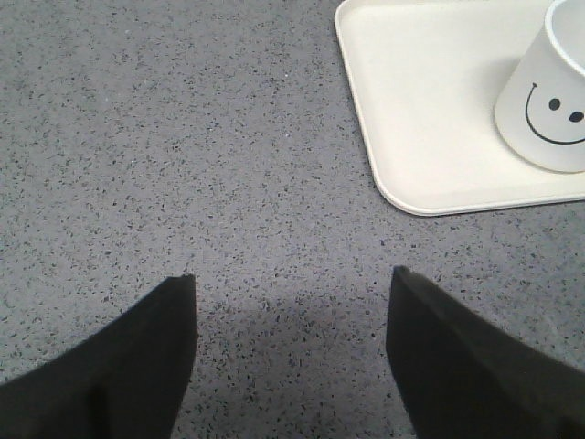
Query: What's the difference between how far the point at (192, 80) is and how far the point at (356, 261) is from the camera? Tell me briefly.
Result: The point at (192, 80) is farther by 6.4 centimetres.
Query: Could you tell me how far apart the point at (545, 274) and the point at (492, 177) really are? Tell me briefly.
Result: Close to 7.4 centimetres.
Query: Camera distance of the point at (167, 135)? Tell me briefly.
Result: It's 32.8 centimetres away.
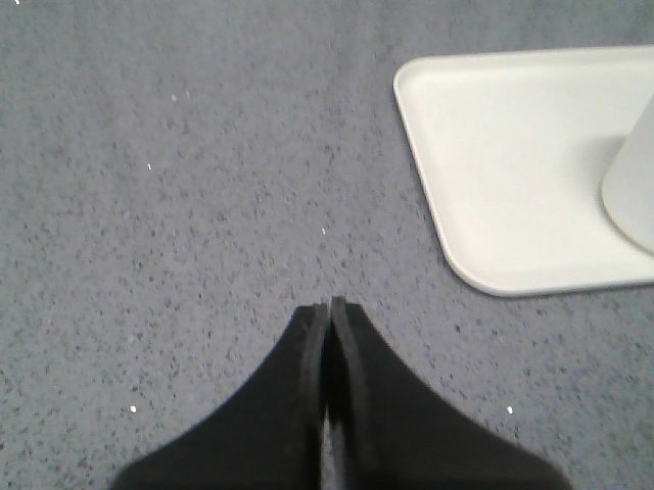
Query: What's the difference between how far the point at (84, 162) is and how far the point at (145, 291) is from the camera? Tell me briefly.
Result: The point at (84, 162) is farther by 6.1 centimetres.
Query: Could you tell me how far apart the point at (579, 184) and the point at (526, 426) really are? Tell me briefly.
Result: Close to 18.0 centimetres.
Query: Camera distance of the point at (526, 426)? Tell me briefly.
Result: It's 25.3 centimetres away.
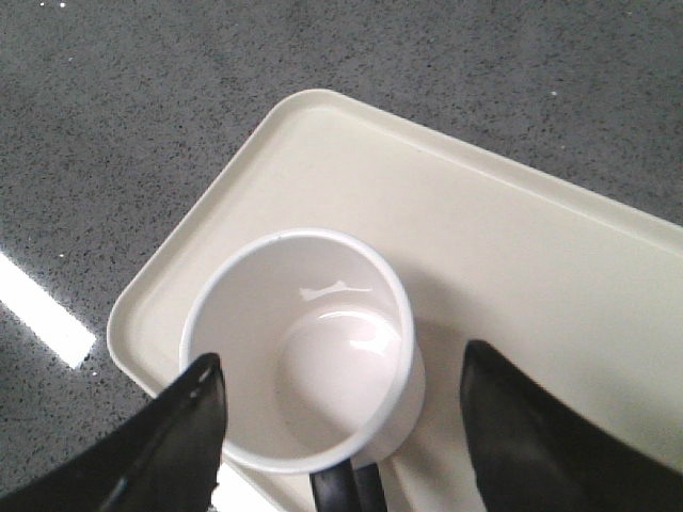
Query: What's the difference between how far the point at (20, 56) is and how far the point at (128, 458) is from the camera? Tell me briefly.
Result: The point at (20, 56) is farther by 41.8 centimetres.
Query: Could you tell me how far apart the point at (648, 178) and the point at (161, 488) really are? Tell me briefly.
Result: Close to 28.3 centimetres.
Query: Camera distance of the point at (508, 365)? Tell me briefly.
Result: It's 10.1 centimetres away.
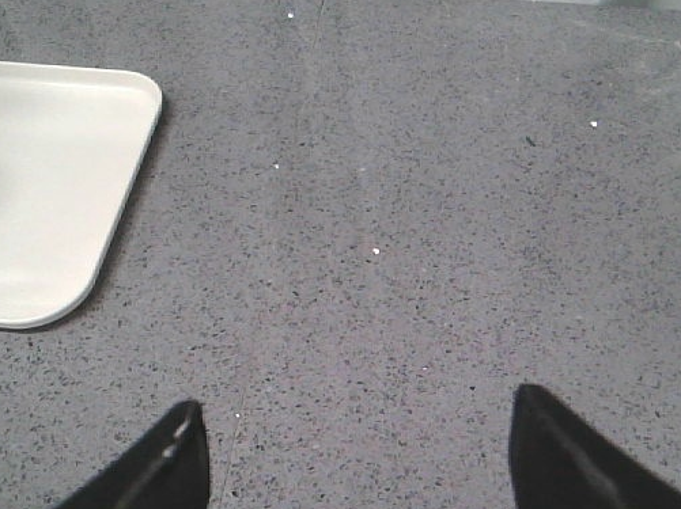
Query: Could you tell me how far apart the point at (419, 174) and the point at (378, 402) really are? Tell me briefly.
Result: Close to 17.3 centimetres.
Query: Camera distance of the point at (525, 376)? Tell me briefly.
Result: It's 34.9 centimetres away.
